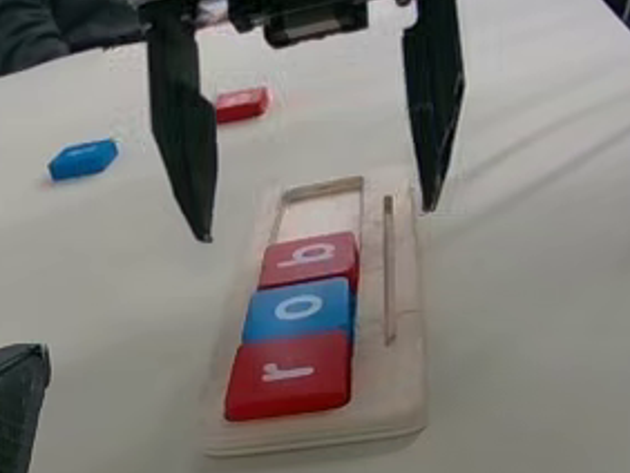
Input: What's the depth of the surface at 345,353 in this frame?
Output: about 22.5 centimetres
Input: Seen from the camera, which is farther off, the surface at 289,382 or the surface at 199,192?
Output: the surface at 199,192
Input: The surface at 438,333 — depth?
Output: about 24.4 centimetres
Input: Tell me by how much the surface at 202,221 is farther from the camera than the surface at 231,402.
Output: about 6.5 centimetres
